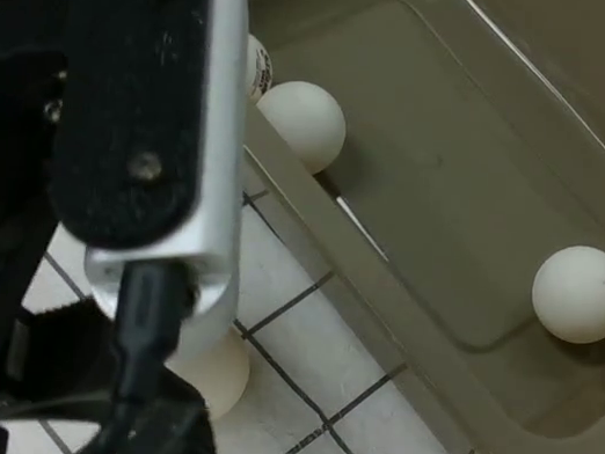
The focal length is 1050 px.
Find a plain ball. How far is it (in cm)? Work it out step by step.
Position in the image: (583, 292)
Edge pixels: (558, 251), (602, 338)
Apparent size = √((602 - 558)² + (338 - 251)²) = 97 px
Real size ≈ 3.9 cm
Depth = focal length · real size / apparent size = 1050 · 3.9 / 97 = 42.2 cm
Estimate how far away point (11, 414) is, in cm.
23.9
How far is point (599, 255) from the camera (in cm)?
42.9
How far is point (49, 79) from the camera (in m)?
0.215
